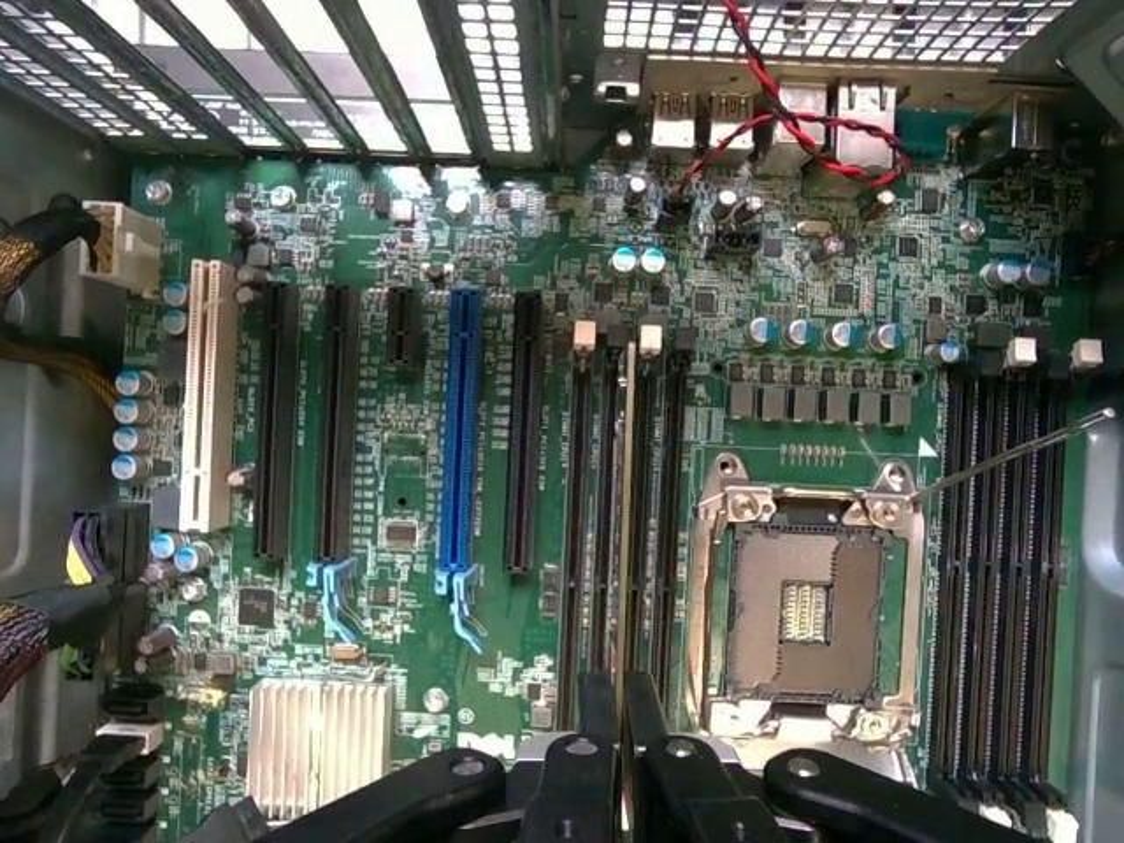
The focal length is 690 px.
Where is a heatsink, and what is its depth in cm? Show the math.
Position in the image: (318, 747)
Edge pixels: (247, 748), (389, 755)
Span in pixels = √((389 − 247)² + (755 − 748)²) = 142 px
Real span ≈ 4.6 cm
Depth = focal length × real span ÷ span in pixels = 690 × 4.6 ÷ 142 = 22.4 cm
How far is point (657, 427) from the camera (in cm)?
22.9
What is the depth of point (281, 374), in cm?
22.7
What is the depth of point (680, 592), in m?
0.229
